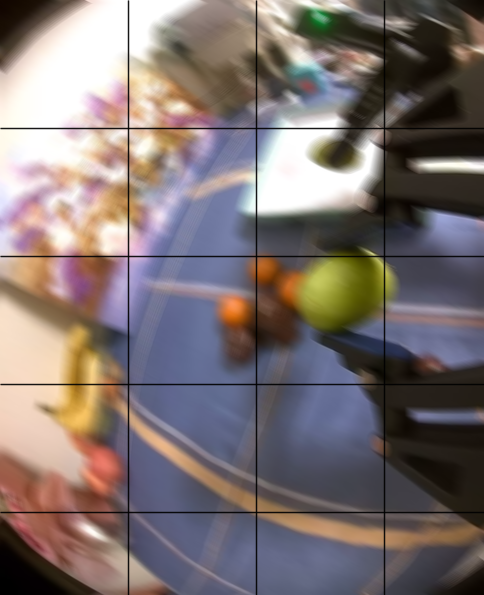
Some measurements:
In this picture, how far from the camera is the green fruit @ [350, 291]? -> 94 mm
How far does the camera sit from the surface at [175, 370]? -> 280 mm
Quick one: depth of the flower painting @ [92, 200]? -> 304 mm
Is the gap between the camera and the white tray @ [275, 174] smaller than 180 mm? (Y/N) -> N
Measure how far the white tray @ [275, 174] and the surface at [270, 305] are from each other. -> 236 mm
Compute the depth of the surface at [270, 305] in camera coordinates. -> 208 mm
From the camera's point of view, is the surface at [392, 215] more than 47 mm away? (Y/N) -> Y
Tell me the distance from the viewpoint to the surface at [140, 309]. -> 373 mm
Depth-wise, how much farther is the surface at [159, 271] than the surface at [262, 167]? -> 62 mm
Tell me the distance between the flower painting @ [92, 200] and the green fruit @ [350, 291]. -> 434 mm
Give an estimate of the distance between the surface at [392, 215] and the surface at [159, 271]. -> 391 mm
